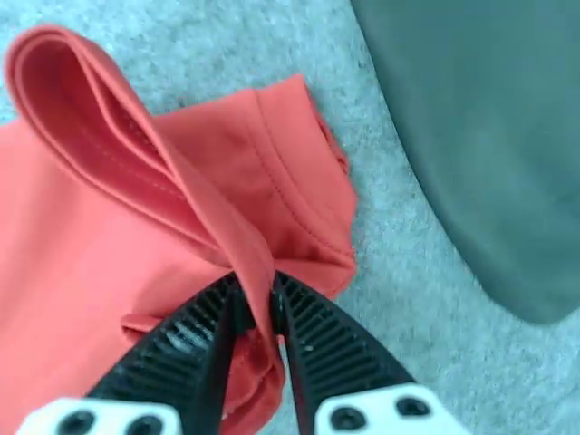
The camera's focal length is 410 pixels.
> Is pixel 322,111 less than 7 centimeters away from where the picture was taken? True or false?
False.
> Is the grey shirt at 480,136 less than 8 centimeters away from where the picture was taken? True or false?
False.
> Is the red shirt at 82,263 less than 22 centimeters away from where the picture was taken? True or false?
True.
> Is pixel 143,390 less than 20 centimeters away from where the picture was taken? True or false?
True.
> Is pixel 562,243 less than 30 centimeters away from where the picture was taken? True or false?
True.
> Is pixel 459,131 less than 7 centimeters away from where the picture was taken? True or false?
False.
